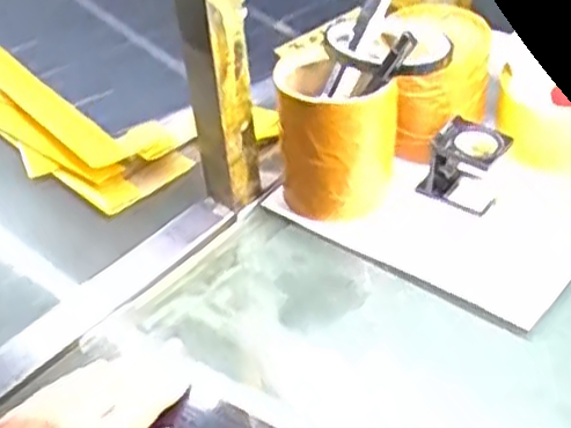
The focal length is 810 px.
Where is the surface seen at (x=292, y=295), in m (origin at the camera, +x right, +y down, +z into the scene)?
(0.005, 0.054, 0.537)

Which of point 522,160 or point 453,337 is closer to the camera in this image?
point 453,337

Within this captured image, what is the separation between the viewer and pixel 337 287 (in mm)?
534

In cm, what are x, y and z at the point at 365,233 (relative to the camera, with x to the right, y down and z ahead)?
(5.6, 1.3, 57.2)

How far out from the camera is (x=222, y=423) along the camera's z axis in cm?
44.6

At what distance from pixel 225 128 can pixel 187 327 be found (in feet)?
0.439

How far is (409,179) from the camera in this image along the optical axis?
581 mm

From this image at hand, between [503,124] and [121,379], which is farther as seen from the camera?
[503,124]

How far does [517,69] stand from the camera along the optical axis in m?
0.600

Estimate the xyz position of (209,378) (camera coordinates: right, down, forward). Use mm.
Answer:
(-45, 98, 477)

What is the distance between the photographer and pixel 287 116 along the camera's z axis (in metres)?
0.538

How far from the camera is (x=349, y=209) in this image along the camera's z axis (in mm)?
575

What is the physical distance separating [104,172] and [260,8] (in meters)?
0.283

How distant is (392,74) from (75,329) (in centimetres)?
25.8

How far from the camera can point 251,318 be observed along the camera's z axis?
52.5 centimetres

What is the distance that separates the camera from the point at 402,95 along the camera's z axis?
22.33 inches

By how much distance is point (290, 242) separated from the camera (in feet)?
1.858

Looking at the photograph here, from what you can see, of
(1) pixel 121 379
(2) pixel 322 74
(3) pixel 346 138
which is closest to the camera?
(1) pixel 121 379

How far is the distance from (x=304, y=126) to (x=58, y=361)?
215mm

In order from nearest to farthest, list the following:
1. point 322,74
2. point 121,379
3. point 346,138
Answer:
1. point 121,379
2. point 346,138
3. point 322,74

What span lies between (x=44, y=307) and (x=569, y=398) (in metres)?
0.327

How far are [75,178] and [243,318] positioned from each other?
189 mm
